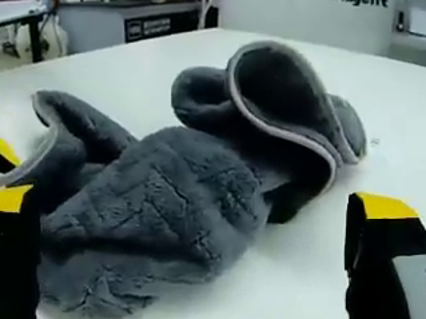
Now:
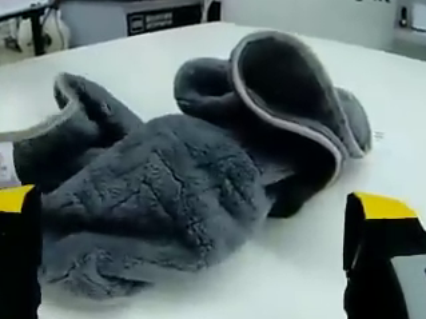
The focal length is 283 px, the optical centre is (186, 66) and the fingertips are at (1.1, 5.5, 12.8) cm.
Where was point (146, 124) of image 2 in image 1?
[141, 141]
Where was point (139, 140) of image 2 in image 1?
[136, 158]
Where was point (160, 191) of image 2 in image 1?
[164, 209]
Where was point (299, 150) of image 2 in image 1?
[295, 157]
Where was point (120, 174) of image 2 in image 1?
[120, 193]
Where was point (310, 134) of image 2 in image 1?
[305, 142]
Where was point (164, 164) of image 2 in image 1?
[166, 181]
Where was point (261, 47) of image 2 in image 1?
[256, 57]
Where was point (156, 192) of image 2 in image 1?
[160, 210]
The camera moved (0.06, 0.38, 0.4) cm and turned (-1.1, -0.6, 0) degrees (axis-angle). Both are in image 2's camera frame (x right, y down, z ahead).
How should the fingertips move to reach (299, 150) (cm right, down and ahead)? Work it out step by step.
Same point in image 1: (295, 157)
Lens distortion: too large to triangulate
Depth ≈ 17.0 cm
Right of the camera ≈ 7.4 cm
Down from the camera ≈ 5.5 cm
From the fingertips = (right, down, depth) - fingertips = (7.4, 5.5, 17.0) - (1.1, 5.5, 12.8) = (6.3, 0.0, 4.2) cm
Between the fingers? no
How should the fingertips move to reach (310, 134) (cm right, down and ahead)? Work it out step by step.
Same point in image 1: (305, 142)
Lens distortion: too large to triangulate
Depth ≈ 15.5 cm
Right of the camera ≈ 7.4 cm
Down from the camera ≈ 4.1 cm
From the fingertips = (right, down, depth) - fingertips = (7.4, 4.1, 15.5) - (1.1, 5.5, 12.8) = (6.3, -1.4, 2.7) cm
Between the fingers? no
